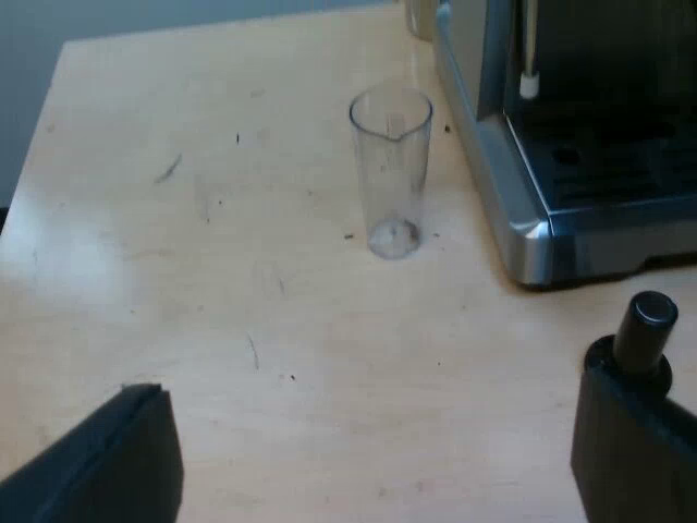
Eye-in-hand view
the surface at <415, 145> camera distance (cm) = 40.4
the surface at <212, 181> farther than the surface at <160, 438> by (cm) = 44.2
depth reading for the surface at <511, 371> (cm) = 41.0
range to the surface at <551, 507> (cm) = 35.3
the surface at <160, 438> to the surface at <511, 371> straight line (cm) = 32.8
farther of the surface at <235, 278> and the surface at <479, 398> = surface at <235, 278>
